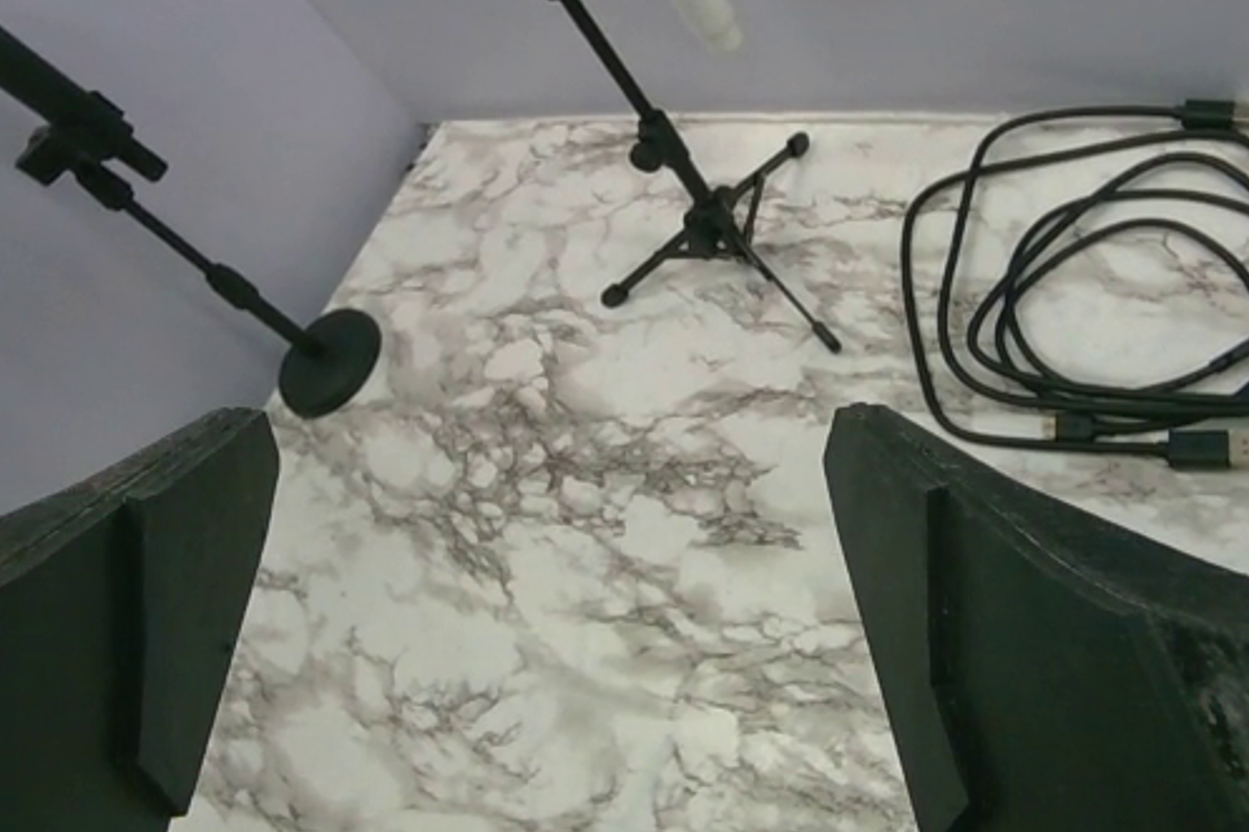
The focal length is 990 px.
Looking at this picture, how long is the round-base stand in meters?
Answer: 0.109 metres
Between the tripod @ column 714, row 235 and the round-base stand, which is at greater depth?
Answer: the round-base stand
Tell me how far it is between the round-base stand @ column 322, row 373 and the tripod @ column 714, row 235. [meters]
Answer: 0.402 metres
